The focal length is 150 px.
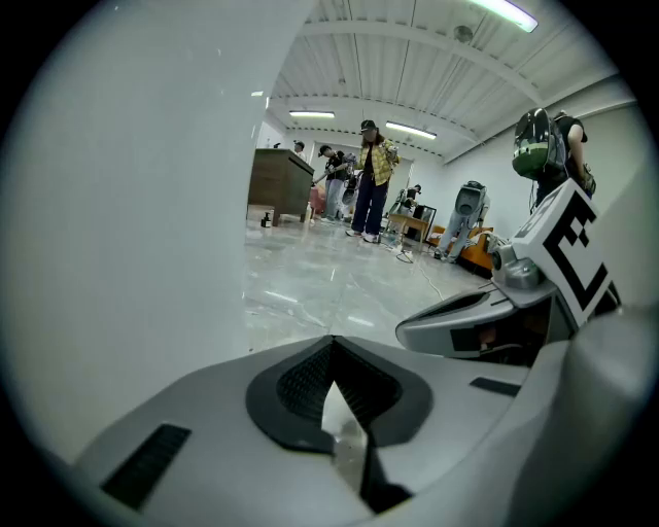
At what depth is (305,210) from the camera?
2017mm

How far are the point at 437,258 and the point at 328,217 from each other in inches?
76.03

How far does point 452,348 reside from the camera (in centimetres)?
8.8

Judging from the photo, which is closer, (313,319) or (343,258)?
(313,319)

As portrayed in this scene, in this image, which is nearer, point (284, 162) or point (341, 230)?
point (284, 162)

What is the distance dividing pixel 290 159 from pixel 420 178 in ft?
14.592

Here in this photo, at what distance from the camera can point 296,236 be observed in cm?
124.9

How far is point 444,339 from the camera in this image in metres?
0.094

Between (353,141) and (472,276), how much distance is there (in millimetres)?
4795

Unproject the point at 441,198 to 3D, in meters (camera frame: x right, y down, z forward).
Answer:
(3.307, -1.908, 3.857)

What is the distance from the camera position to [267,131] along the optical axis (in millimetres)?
3935

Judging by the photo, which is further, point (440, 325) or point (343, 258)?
point (343, 258)

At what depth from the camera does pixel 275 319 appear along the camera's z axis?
0.365m

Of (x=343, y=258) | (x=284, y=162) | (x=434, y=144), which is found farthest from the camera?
(x=434, y=144)

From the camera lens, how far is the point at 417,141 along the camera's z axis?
3.389m

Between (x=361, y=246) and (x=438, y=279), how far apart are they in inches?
28.12

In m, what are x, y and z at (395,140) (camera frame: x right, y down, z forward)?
(1.974, -3.649, 3.747)

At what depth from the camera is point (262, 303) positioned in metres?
0.407

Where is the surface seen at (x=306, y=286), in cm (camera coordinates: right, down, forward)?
(-8.4, 8.8, 54.9)

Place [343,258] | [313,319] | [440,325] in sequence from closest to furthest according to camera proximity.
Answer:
[440,325] < [313,319] < [343,258]

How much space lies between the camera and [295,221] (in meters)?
2.016

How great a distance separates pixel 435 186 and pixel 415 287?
16.035ft

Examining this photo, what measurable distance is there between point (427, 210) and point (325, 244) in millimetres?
3774
